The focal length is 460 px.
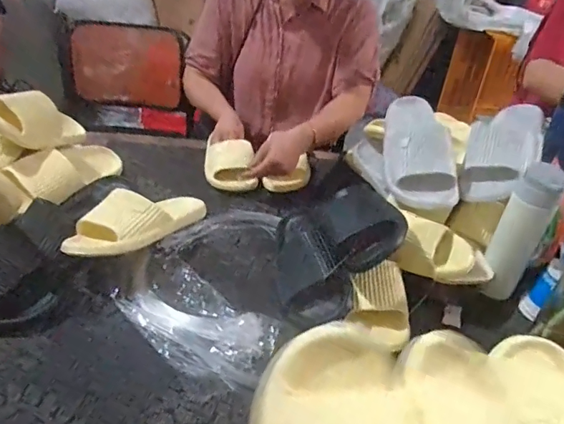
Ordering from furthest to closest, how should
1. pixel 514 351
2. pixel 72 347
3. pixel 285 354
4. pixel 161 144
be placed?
pixel 161 144
pixel 72 347
pixel 514 351
pixel 285 354

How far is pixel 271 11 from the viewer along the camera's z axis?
3.561 feet

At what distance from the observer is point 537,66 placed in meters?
1.141

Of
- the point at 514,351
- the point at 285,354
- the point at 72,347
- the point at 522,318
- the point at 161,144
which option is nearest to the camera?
the point at 285,354

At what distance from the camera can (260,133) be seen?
1.186 meters

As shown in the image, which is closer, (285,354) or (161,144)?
(285,354)

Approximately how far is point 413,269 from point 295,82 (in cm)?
61.6

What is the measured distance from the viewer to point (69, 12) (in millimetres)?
2305

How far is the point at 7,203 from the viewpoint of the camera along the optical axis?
679 mm

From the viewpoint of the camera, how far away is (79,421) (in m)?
0.530

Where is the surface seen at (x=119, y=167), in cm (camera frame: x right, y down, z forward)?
(-32.7, -9.0, 92.8)

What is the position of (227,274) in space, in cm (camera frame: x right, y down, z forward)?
(-8.9, 10.2, 75.1)

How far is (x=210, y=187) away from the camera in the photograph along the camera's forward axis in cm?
96.6

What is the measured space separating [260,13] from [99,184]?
0.554 meters

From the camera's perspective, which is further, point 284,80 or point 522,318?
point 284,80

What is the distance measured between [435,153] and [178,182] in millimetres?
508

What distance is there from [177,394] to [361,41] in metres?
0.854

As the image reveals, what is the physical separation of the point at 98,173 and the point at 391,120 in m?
0.557

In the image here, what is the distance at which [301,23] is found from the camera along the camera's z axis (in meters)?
1.087

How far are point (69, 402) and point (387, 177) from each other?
1.903ft

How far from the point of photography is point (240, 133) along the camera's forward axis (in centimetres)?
102.7

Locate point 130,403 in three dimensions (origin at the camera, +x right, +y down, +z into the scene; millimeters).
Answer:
(-180, 228, 551)

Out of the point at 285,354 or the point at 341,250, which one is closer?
the point at 285,354
